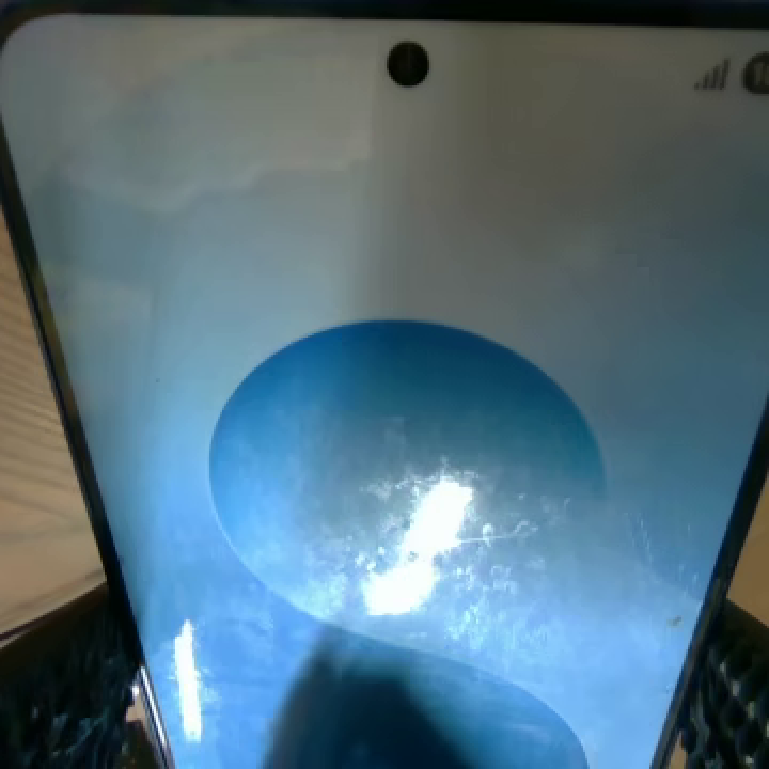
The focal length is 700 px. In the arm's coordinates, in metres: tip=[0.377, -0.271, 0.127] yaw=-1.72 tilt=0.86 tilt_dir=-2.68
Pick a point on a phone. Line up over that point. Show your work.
Phone: pixel (426, 238)
Going straight down, the gripper lands at: (408, 630)
Error right in the picture ≈ 0.019 m
Error up in the picture ≈ 0.045 m
Picture right, in the arm's axes = (cos(yaw), sin(yaw)) = (cos(-1.72), sin(-1.72)) = (-0.149, -0.989)
Picture up, in the arm's axes = (-sin(yaw), cos(yaw)) = (0.989, -0.149)
Move = error right * picture right + error up * picture up = 0.019 * (-0.149, -0.989) + 0.045 * (0.989, -0.149) = (0.042, -0.025) m
New position = tip + move = (0.377, -0.271) + (0.042, -0.025) = (0.419, -0.296) m
Distance to move = sqrt(0.042^2 + (-0.025)^2) = 0.049 m
Lined up to begin with (within 0.02 m)? 0.049 >= 0.02, so no
